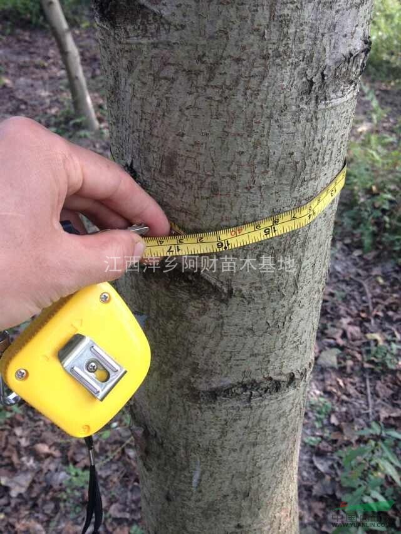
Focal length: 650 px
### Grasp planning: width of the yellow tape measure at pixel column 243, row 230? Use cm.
Approx. 1.1 centimeters.

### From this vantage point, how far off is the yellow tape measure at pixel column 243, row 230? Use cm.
Approx. 34.2 centimeters.

